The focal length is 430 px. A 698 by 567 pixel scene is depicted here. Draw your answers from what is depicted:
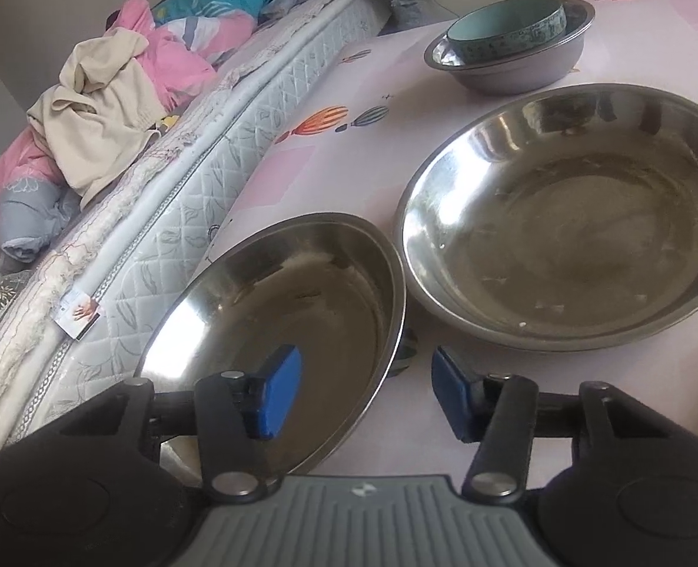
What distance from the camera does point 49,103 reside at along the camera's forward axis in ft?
2.598

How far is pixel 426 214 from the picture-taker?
24.6 cm

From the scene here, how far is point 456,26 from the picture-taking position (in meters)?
0.361

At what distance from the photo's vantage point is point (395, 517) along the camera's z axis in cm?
5.2

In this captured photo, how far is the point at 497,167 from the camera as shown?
0.258 metres

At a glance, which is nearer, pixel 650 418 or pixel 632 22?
pixel 650 418

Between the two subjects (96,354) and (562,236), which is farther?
(96,354)

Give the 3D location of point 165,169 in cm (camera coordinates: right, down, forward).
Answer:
(-30.3, -18.3, 66.3)

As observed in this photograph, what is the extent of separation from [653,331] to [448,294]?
9.9 centimetres

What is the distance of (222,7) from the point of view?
4.349 ft

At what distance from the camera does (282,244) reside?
0.956 ft

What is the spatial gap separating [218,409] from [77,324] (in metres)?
0.532

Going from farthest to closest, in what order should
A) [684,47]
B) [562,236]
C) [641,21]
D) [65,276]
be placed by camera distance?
1. [65,276]
2. [641,21]
3. [684,47]
4. [562,236]

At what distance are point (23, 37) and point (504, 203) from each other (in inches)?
142.71

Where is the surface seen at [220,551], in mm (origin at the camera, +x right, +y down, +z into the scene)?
(-16, 33, 45)

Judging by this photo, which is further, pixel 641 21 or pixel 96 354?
pixel 96 354

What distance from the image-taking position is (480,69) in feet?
1.019

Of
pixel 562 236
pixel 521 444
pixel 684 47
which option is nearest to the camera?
pixel 521 444

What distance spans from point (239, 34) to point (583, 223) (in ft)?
4.419

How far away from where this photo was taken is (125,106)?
0.861 metres

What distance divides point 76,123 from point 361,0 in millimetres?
1046

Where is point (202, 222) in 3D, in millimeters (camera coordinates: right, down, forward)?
(-255, -103, 731)

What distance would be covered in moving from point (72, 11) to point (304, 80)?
2.265 meters
